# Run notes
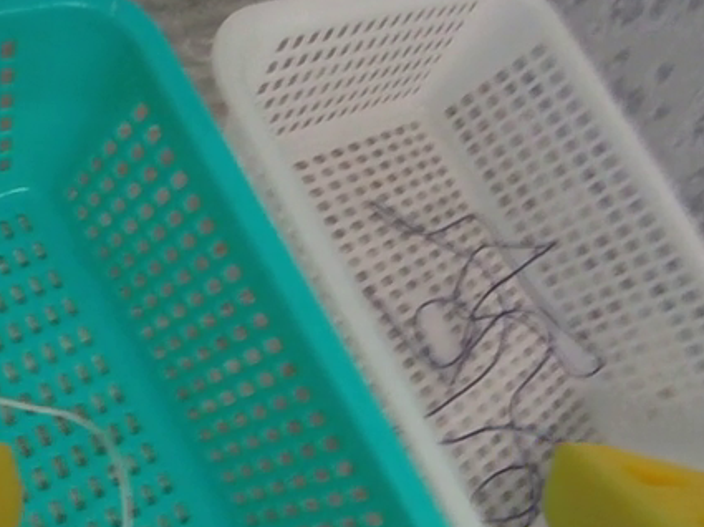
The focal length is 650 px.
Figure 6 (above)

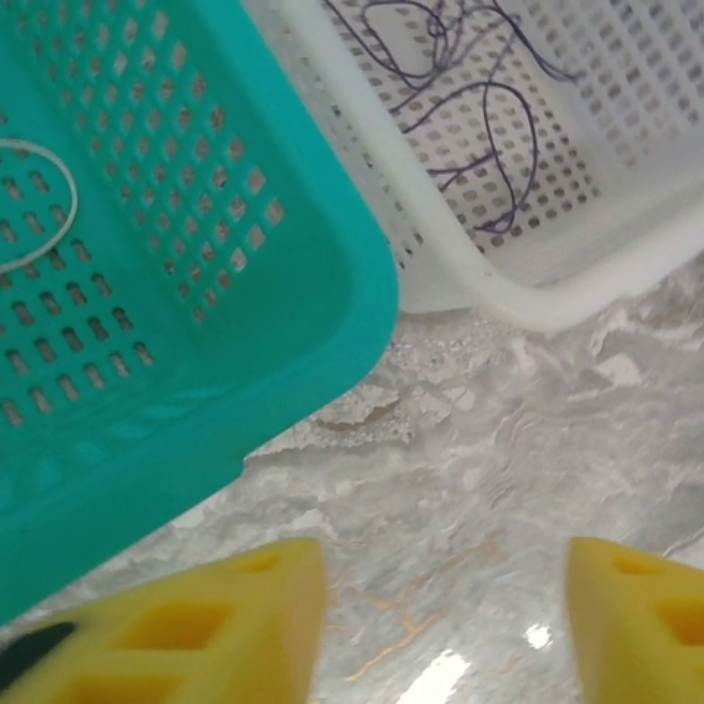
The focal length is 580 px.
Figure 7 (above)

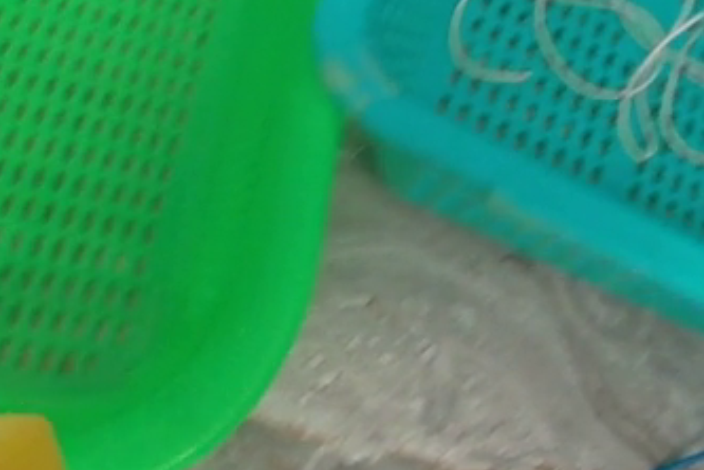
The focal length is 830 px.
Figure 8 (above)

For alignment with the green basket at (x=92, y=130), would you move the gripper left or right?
left
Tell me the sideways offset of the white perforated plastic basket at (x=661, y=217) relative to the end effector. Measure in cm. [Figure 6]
23.1 right
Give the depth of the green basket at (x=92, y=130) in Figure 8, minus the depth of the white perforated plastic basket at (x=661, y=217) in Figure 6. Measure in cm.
-9.4
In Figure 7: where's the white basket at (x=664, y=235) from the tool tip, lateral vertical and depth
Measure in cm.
8.2 right; 1.9 up; 14.5 forward
